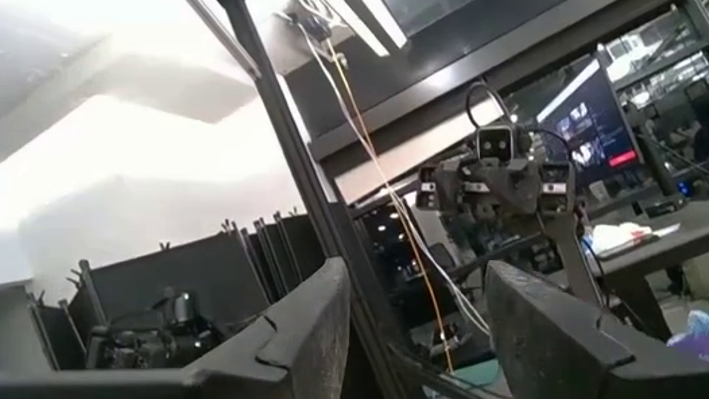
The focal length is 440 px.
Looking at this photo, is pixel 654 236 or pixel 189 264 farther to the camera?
pixel 189 264

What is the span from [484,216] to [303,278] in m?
2.601

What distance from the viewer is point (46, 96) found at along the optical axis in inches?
125.55

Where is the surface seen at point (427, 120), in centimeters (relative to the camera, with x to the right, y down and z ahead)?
(62.1, -66.1, 363.7)

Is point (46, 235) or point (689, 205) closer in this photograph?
point (689, 205)

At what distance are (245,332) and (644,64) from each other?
415.2 centimetres

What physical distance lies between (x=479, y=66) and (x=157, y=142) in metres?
2.555

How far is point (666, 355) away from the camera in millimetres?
59

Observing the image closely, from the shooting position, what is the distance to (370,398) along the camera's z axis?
121.03 inches

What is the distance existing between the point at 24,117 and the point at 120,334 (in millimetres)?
3319

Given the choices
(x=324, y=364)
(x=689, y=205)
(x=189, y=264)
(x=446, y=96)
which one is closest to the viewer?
(x=324, y=364)

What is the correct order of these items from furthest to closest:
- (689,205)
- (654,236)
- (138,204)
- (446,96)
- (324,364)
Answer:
1. (446,96)
2. (138,204)
3. (689,205)
4. (654,236)
5. (324,364)

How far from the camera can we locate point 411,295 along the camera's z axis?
12.713ft

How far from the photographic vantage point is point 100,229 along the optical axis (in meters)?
3.208

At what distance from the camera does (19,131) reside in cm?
329.6

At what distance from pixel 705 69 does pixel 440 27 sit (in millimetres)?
2075

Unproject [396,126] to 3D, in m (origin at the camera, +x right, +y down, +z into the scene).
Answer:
(0.367, -0.625, 3.710)

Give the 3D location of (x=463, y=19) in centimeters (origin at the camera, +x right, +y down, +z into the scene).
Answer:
(87.9, -145.3, 347.2)

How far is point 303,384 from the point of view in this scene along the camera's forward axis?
0.066 meters

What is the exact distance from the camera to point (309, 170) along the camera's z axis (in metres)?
0.820

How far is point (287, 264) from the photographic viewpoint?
9.812ft

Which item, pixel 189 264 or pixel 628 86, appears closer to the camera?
pixel 189 264

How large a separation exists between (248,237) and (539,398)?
2962 mm
